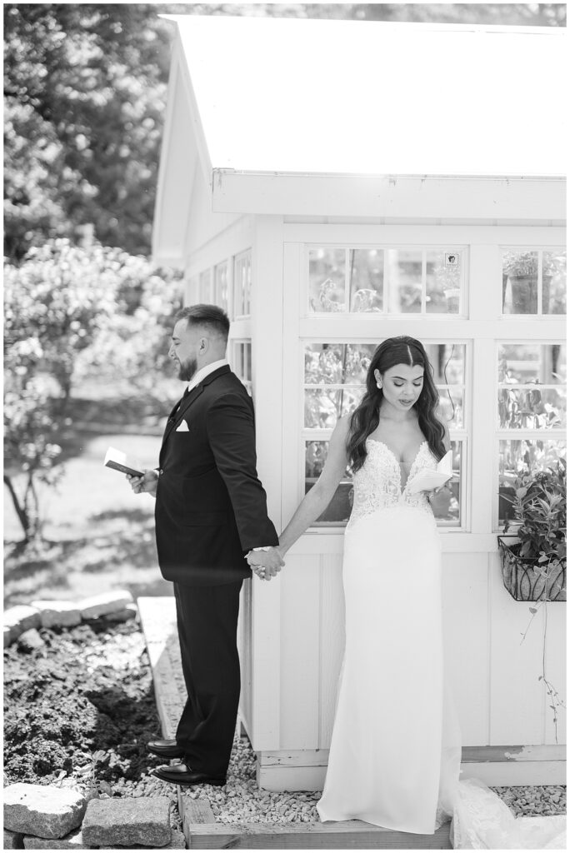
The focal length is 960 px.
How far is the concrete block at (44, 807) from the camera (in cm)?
396.7
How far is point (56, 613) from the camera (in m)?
7.08
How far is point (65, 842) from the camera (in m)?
3.90
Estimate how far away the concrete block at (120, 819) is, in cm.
379.5
